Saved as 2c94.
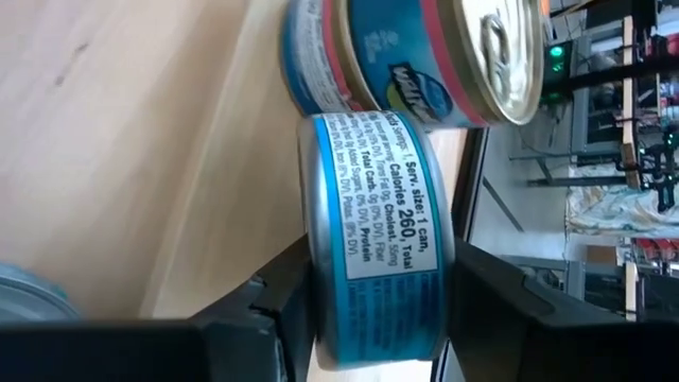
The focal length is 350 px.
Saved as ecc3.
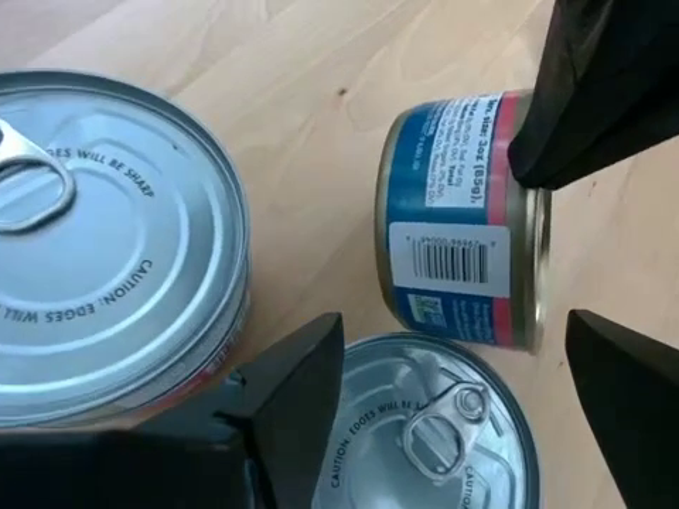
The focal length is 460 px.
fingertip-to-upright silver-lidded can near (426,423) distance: 5.0 centimeters.
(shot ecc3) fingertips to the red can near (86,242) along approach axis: 0.6 centimeters.
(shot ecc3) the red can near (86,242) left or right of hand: Left.
